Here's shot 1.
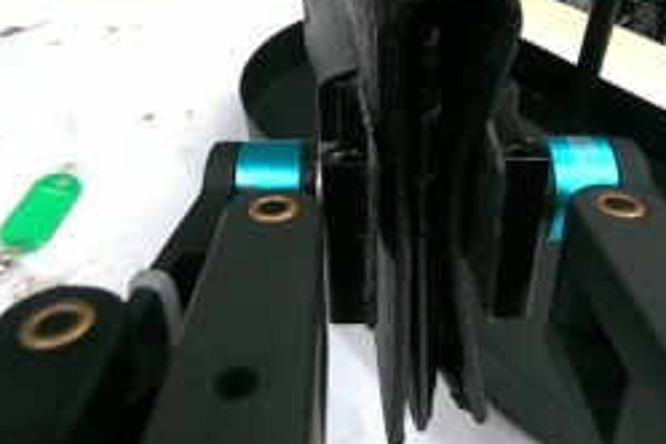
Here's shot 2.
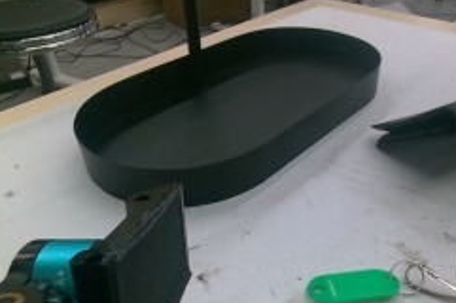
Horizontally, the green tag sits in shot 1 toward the left.
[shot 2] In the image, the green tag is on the right.
